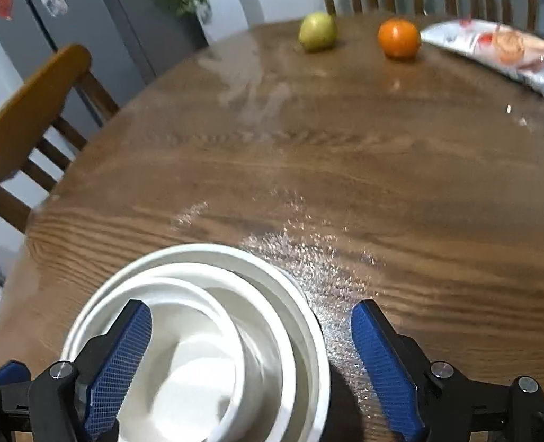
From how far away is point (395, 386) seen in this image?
3.08 inches

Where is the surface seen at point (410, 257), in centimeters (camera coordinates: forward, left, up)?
(20.9, -9.5, -2.5)

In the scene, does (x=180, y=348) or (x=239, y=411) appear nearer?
(x=239, y=411)

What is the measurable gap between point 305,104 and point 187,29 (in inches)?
47.36

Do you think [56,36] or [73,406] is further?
[56,36]

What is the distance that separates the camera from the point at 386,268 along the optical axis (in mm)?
209

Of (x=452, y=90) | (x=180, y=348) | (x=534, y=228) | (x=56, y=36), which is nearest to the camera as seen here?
(x=180, y=348)

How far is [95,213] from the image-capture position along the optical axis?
12.77 inches

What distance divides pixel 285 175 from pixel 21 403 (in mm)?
258

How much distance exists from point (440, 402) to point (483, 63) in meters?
0.43

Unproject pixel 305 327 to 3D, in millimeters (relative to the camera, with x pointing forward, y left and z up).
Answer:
(126, -14, -43)

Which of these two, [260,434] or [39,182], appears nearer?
[260,434]

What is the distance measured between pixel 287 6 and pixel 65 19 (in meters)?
0.96

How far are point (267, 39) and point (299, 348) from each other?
553 millimetres

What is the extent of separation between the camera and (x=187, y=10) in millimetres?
1127

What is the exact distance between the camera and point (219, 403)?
13.3cm

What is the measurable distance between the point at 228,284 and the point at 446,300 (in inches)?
5.49

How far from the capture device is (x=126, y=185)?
339 millimetres

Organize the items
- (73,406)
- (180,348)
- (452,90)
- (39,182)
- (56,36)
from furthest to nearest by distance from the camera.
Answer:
(56,36)
(39,182)
(452,90)
(180,348)
(73,406)

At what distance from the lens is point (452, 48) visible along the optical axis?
352mm

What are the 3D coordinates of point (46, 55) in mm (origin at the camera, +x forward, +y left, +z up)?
(1062, 993, 743)

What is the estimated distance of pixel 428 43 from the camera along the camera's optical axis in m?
0.40

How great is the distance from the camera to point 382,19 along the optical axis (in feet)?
1.61
